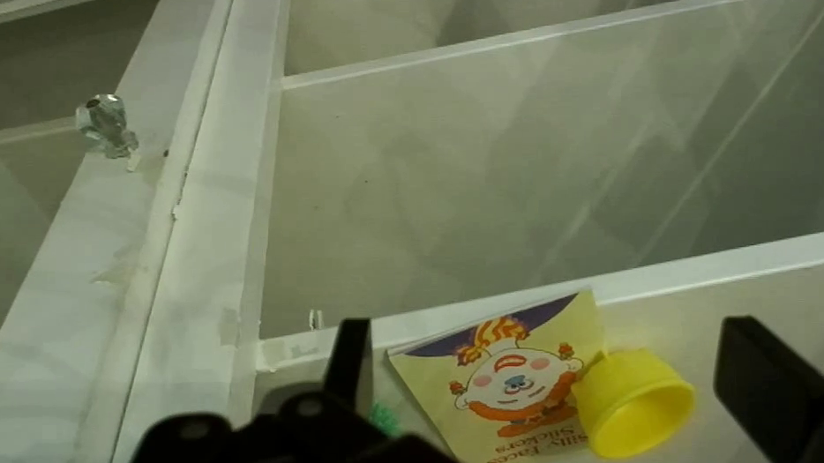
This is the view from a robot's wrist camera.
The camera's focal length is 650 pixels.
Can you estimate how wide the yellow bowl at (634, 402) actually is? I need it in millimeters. 55 millimeters
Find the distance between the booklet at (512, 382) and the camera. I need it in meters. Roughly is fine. 0.34 meters
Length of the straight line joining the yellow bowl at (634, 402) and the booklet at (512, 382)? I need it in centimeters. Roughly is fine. 6 centimeters
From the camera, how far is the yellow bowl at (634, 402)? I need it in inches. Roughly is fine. 13 inches
